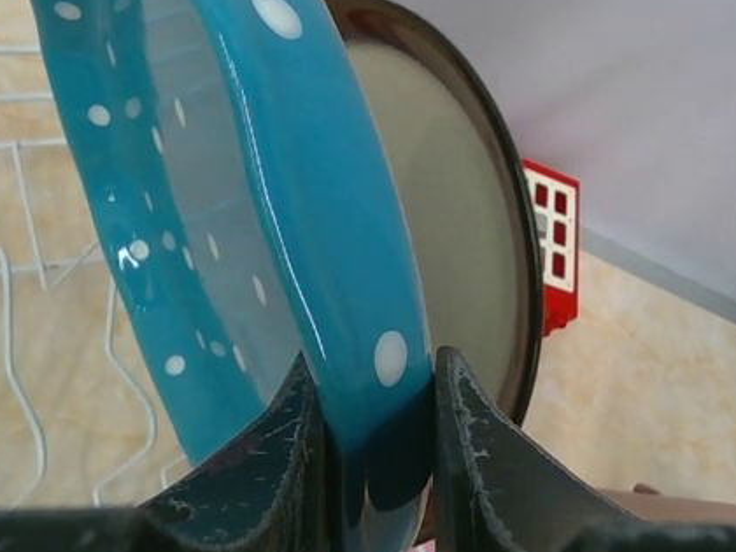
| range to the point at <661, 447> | 46.6 centimeters |
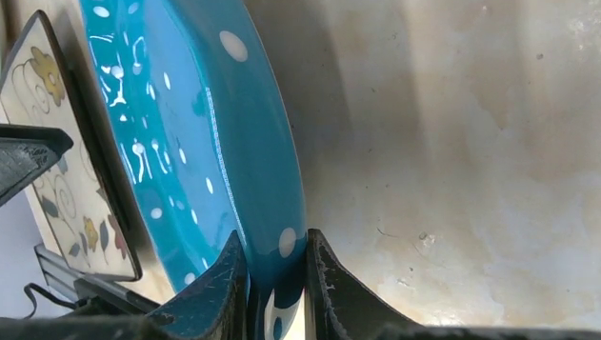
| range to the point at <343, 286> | 9.2 centimeters |
